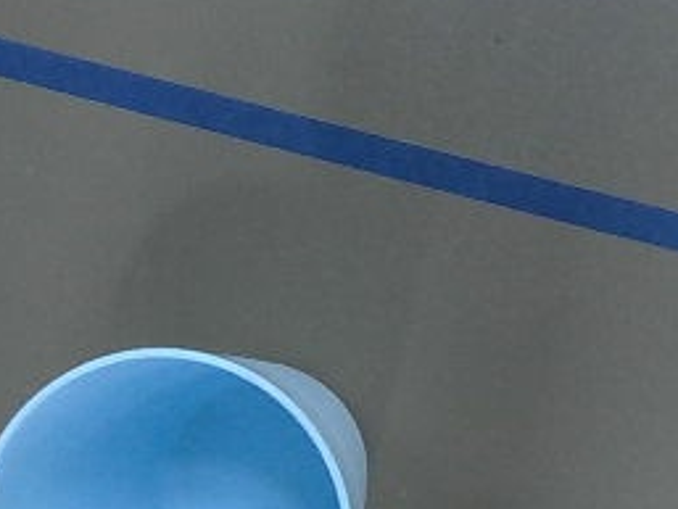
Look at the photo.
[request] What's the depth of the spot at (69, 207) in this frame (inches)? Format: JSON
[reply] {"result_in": 13}
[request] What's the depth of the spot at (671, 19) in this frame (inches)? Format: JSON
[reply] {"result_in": 12}
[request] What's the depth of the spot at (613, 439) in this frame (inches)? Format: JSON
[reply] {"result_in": 12}
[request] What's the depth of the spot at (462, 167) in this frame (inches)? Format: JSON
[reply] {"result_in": 12}
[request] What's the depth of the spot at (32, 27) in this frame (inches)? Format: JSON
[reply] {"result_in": 13}
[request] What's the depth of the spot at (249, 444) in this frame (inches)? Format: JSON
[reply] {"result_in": 13}
